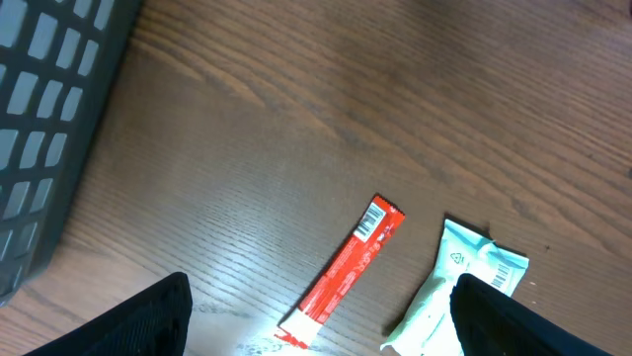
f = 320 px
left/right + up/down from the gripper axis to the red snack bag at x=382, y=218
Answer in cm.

right 5.7 cm and down 8.4 cm

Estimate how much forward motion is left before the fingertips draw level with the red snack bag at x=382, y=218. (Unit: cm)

16.9 cm

